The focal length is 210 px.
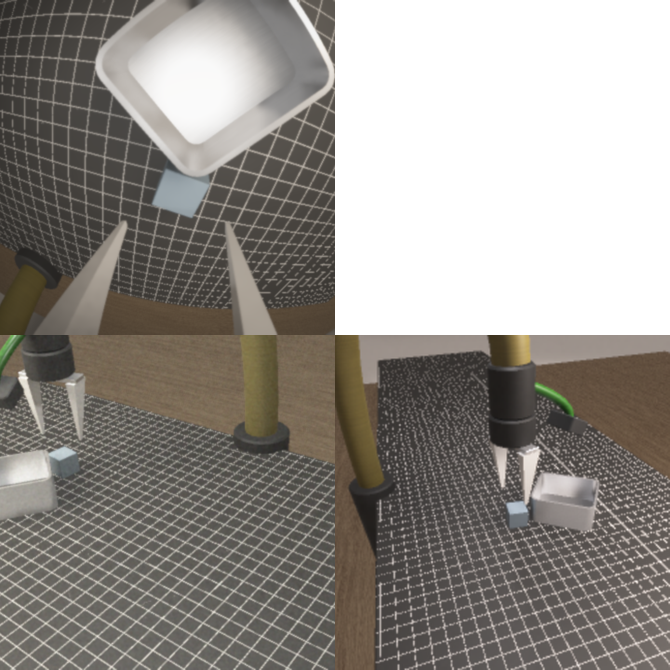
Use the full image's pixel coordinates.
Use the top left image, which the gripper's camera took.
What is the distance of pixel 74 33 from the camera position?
13.1 centimetres

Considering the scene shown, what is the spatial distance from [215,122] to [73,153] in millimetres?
128

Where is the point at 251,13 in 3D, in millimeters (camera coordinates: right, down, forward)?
(54, -110, 107)

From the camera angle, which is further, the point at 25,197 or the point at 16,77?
the point at 25,197

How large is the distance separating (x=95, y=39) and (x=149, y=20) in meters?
0.065

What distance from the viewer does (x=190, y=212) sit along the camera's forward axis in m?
0.151

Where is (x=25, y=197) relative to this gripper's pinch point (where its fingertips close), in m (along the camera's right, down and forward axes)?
(-0.184, 0.001, 0.091)

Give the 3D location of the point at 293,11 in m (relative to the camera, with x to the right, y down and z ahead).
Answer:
(0.062, -0.084, 0.071)

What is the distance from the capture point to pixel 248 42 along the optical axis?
11.8 cm

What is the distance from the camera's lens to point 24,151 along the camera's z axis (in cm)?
18.5

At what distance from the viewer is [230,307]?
280mm

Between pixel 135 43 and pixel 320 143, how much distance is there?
0.555 ft

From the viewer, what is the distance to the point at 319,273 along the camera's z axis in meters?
0.227

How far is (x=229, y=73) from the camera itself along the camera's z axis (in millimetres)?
130

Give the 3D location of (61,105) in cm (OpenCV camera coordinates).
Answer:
(-9.4, -5.3, 15.9)

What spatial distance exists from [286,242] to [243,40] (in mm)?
215

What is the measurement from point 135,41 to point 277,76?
10.2cm

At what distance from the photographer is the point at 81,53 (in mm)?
138

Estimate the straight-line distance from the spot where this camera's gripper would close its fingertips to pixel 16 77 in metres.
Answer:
0.198

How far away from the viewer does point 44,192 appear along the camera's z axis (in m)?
0.206
